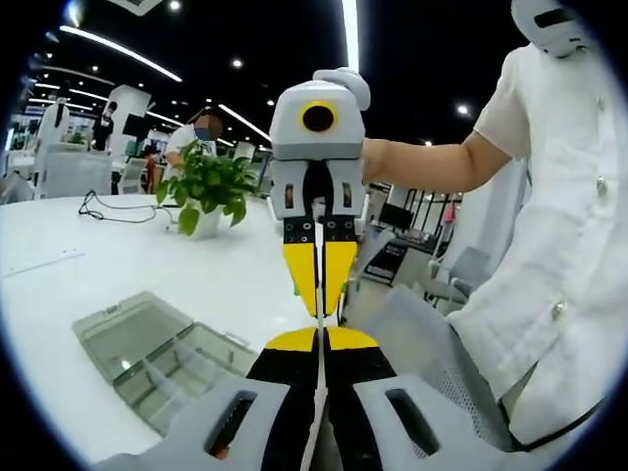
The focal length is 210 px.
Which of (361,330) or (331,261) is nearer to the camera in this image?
(331,261)

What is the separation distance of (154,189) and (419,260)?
16.418 feet

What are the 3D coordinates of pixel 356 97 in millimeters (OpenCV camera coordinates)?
(35, -116, 147)

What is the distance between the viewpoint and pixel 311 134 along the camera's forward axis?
148 mm

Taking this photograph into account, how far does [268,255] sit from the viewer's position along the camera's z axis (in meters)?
0.706

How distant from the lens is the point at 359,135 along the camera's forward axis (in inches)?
6.04

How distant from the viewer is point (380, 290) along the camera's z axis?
2631 millimetres

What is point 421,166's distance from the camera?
0.262 m

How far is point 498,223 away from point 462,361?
2.210 m

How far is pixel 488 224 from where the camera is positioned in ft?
5.598

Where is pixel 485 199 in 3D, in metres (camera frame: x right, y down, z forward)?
(2.048, -0.429, 1.879)

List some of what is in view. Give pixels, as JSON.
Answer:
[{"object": "clear divider", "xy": [320, 317]}]

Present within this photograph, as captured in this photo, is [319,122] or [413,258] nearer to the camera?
[319,122]

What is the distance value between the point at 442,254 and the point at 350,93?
120.86 inches

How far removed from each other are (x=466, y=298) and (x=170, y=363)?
230.6 cm

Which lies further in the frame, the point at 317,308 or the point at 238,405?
the point at 317,308

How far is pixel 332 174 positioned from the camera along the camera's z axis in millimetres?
167

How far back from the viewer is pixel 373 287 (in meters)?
2.665
